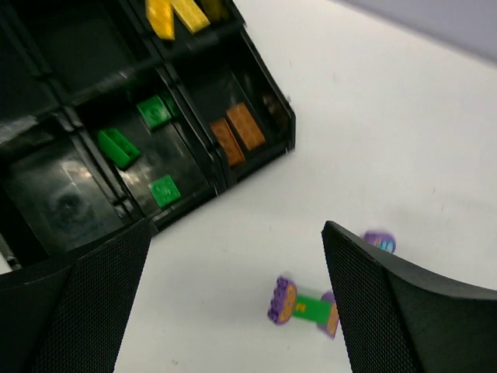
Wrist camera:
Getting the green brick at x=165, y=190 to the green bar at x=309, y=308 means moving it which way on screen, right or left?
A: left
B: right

B

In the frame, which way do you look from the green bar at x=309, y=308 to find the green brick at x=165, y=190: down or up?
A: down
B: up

B

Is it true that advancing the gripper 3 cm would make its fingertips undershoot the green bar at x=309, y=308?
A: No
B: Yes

B

